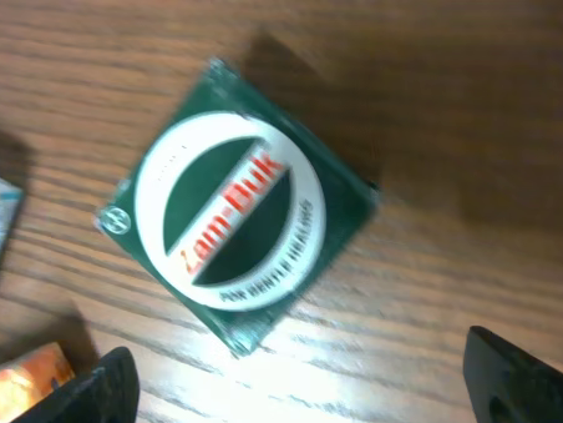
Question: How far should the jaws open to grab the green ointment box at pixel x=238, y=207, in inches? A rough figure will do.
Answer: around 2 inches

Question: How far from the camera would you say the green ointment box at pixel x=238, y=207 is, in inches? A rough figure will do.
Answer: around 4 inches

